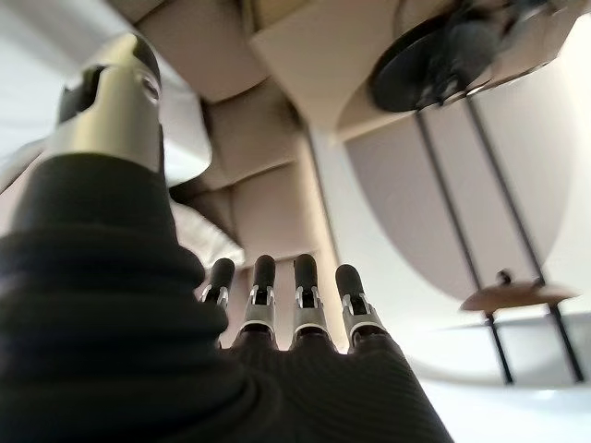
### distance from camera to pixel (471, 17)?
A. 195 millimetres B. 95 millimetres C. 823 millimetres D. 400 millimetres
D

### Which is farther from the spot the photo was taken from, pixel (530, 174) or pixel (474, 24)?
A. pixel (474, 24) B. pixel (530, 174)
B

### Could you work out the distance between pixel (443, 130) and pixel (474, 24)?
A. 266 millimetres B. 131 millimetres
A

